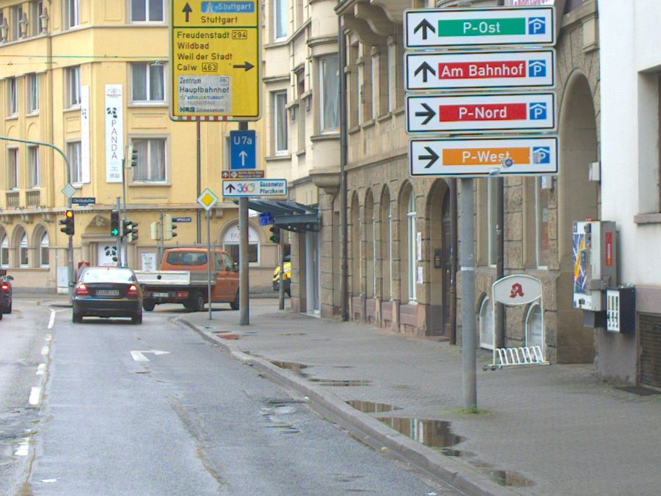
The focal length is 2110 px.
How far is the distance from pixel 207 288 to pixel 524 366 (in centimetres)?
3716

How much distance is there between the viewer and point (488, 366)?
1087 inches

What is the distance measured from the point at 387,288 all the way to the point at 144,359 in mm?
15062

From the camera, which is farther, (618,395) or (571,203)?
(571,203)

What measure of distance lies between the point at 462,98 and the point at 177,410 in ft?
13.9

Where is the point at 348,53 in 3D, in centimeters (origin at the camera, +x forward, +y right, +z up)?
(5029, 43, 458)

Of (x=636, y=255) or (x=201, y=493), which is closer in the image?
(x=201, y=493)

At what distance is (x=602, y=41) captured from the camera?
25827 millimetres

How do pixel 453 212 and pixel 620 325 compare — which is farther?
pixel 453 212

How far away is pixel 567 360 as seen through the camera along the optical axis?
1077 inches

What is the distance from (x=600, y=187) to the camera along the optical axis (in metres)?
27.5

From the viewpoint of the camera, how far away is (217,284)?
64.5 m

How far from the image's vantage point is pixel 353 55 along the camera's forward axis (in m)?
51.1

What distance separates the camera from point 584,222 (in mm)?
27485

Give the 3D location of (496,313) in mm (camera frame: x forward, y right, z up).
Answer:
(32905, 2580, -1012)

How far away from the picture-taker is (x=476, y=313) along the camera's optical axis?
112ft

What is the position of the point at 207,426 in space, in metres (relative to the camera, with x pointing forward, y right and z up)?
(20.01, -1.16, -1.68)

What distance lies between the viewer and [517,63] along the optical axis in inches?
831

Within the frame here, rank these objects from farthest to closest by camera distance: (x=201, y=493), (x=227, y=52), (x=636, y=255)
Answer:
(x=227, y=52) > (x=636, y=255) > (x=201, y=493)

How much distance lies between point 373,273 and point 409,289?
4.53 metres

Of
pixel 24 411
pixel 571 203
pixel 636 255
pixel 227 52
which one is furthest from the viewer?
pixel 227 52

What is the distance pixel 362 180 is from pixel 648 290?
2499cm

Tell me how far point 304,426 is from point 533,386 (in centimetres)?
384
